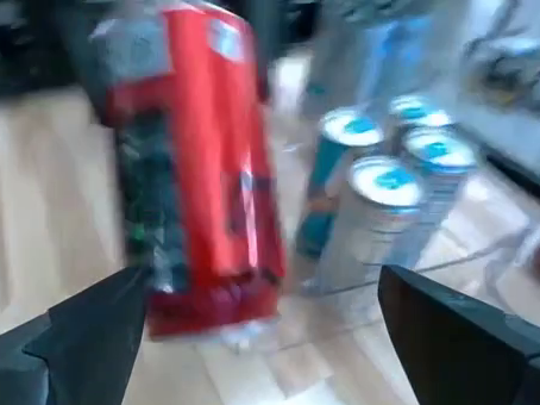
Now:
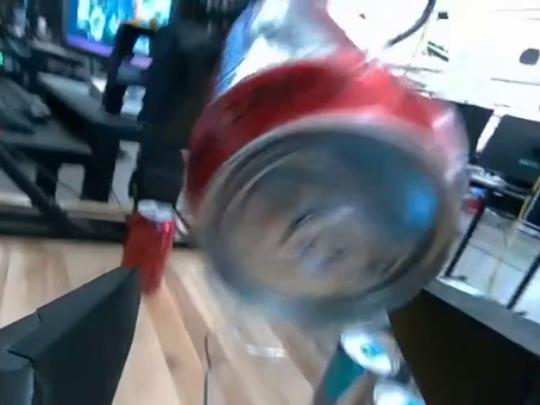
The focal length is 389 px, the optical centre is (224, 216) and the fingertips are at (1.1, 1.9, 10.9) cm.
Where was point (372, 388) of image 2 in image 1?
[352, 165]
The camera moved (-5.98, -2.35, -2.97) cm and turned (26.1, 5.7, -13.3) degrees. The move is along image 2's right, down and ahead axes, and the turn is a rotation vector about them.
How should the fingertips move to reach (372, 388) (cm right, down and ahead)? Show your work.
Match in image 1: (352, 165)
Lens distortion: small
With the camera's turn undone = (352, 165) rotated by (-26.1, -5.7, 13.3) degrees = (304, 373)
Shift in x = 304 - 372 = -68 px
Pixels from centre = 304 - 224 = 80 px
Depth = (focal length * move right - pixels from centre * move ahead) / shift = (389 * (-5.98) - 80 * (-2.97)) / (-68) = (-2326.22 - (-237.6)) / (-68) = -2088.62 / (-68) = 30.7 cm
Right of the camera ~ 11.9 cm
Down from the camera ~ 13.7 cm
Offset = (right, down, depth) - fingertips = (11.9, 13.7, 30.7) - (1.1, 1.9, 10.9) = (10.8, 11.8, 19.8) cm
If I closed now, would that point be between the fingertips? no
